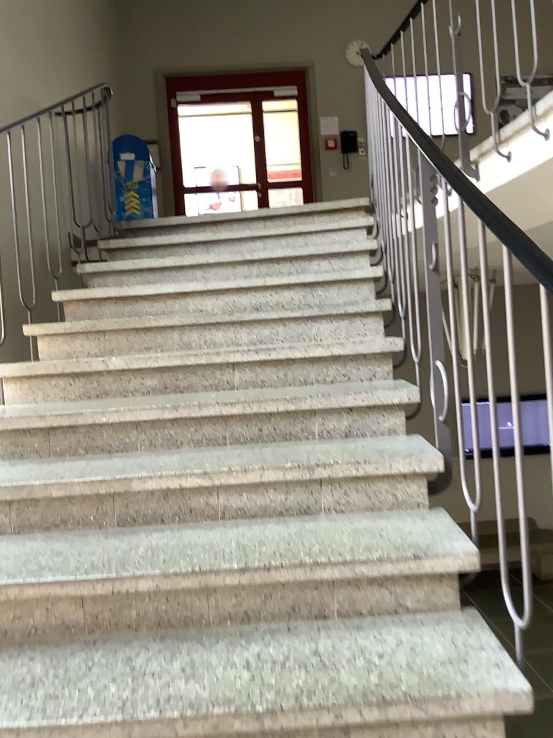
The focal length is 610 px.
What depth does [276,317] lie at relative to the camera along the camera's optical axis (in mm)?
2693

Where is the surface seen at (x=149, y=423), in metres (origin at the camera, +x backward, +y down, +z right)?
(-2.12, 0.22, -0.43)

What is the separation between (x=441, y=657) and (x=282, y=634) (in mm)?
360

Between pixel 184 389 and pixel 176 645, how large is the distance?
1044mm

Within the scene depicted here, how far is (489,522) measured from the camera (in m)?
1.45

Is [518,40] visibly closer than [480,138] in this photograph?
Yes

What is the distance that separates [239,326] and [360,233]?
3.62ft

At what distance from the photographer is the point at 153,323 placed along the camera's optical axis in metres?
2.76

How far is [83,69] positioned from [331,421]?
13.7 feet

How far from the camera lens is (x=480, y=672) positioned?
4.02ft

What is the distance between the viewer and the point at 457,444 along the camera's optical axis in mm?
1637

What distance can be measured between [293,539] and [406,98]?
2637mm

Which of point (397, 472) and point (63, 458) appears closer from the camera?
point (397, 472)

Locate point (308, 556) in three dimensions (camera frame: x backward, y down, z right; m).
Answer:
(-1.53, 0.49, 0.08)

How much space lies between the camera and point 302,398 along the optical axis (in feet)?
7.25

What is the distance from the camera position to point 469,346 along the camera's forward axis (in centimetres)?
152

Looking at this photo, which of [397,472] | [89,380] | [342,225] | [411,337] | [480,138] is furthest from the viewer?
[342,225]

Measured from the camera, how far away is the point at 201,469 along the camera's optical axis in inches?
71.5

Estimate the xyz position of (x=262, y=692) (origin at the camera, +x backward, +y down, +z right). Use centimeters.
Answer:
(-123, 66, -3)

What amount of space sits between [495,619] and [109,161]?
362 centimetres

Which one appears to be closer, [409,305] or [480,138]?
[409,305]

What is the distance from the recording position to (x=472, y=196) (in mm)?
1080

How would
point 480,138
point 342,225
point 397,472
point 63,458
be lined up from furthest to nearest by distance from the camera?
point 342,225, point 480,138, point 63,458, point 397,472
